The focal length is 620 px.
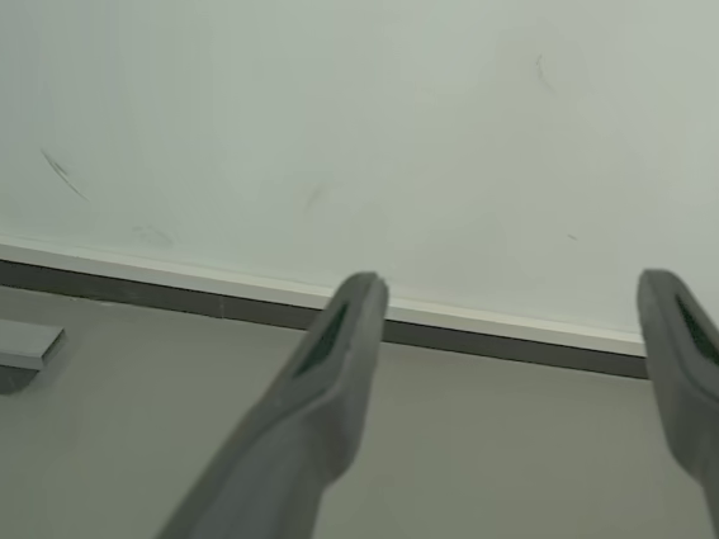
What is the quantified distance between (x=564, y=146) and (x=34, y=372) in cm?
58.8

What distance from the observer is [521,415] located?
712 millimetres

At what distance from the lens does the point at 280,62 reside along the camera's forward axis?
0.593 meters

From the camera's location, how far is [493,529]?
609 mm

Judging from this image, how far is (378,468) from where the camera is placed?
2.157 ft

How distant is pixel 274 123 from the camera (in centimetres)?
63.6

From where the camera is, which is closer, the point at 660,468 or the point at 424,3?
the point at 424,3

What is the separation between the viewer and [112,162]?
705mm

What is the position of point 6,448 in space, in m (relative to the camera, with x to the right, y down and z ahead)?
(-0.330, 0.170, 0.673)

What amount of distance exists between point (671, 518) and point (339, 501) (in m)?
0.346

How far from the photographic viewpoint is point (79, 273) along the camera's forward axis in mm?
802

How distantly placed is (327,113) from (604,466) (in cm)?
48.0

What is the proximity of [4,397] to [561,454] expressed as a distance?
0.584m

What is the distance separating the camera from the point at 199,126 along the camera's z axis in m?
0.655

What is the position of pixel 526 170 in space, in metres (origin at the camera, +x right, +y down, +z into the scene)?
(0.168, -0.101, 0.607)

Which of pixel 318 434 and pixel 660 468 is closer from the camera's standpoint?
pixel 318 434

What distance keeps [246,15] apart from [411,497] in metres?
0.484

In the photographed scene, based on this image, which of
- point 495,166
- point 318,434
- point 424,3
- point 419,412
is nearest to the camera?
point 318,434

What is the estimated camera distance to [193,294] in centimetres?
79.6

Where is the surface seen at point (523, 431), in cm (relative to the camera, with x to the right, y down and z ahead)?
(18.5, 18.6, 69.3)

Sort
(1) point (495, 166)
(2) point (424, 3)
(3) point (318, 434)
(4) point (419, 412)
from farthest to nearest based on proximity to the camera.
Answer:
(4) point (419, 412) → (1) point (495, 166) → (2) point (424, 3) → (3) point (318, 434)

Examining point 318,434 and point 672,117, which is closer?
point 318,434
